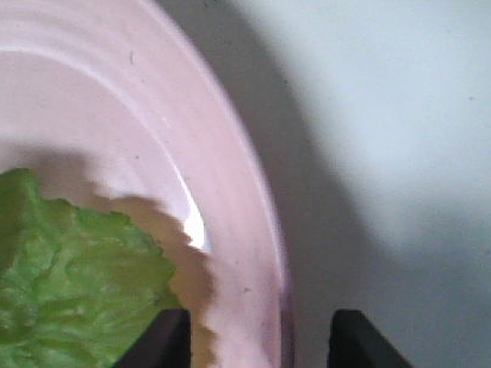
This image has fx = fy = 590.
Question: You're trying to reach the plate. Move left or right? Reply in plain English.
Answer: With the gripper as reference, the plate sits to the left.

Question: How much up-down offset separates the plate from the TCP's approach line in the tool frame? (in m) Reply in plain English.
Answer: Measured in the wrist cam image, the plate's vertical distance from the end effector's aim line is 0.049 m up.

